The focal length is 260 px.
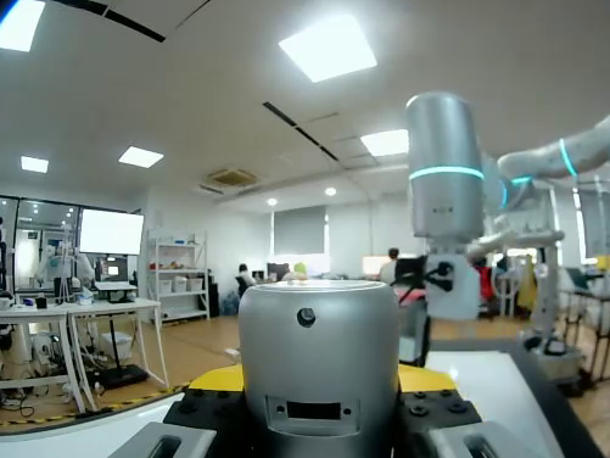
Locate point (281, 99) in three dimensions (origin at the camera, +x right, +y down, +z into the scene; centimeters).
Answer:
(-25.2, -131.1, 236.7)

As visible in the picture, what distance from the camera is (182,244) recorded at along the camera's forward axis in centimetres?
453.1

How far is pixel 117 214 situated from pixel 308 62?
2.012 meters

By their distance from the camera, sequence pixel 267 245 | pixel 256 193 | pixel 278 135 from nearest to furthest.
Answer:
pixel 278 135
pixel 256 193
pixel 267 245

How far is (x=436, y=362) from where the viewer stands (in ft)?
1.591

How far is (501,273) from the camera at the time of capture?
11.960 feet

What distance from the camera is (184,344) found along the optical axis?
9.491 ft

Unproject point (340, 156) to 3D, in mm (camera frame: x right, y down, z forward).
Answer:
(514, -1098, 3760)

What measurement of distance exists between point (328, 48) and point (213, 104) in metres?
1.329

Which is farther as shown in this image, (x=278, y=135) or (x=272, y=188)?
(x=272, y=188)

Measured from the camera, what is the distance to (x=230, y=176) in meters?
4.315

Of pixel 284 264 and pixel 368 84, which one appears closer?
pixel 368 84

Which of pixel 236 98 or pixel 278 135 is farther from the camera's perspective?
pixel 278 135

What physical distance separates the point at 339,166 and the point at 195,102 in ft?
8.269

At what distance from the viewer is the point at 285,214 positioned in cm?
582.0

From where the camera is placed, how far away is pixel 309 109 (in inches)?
100.59

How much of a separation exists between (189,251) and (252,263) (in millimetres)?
1624

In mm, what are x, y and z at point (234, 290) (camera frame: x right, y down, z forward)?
(-1622, 1366, 5604)

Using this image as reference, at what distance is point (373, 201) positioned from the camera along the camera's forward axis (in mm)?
5129

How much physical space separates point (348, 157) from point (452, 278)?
376.0 cm

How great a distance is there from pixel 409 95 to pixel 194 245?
447.4 cm

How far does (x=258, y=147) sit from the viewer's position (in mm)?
3415

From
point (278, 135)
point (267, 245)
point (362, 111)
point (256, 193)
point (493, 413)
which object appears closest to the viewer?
point (493, 413)
